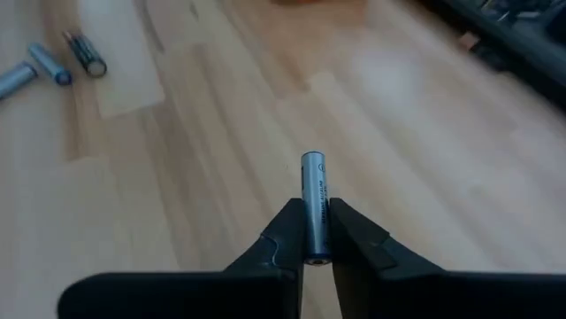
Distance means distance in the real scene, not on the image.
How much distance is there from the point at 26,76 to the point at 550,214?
339 millimetres

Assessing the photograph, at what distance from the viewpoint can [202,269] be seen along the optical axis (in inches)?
5.42

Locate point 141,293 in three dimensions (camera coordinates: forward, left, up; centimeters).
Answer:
(3.5, 1.8, -1.6)

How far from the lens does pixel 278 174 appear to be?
16.8 cm

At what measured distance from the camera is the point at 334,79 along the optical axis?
214 millimetres

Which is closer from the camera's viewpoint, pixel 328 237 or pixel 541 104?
pixel 328 237

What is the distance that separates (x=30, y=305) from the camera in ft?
0.413

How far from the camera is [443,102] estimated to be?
0.680ft

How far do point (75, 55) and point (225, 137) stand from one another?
0.462 ft

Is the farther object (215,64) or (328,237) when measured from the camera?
(215,64)

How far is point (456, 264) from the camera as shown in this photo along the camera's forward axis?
0.476 feet

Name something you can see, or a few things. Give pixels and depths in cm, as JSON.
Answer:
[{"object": "silvery-blue battery", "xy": [315, 199], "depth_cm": 10.6}]

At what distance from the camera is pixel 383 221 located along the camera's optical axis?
0.510 ft

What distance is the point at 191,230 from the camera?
0.148 meters

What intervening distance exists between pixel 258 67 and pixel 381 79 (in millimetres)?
93

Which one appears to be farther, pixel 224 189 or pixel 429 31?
pixel 429 31

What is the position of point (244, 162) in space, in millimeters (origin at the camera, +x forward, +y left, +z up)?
(171, 24, -1)

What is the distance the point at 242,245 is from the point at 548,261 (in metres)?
0.159
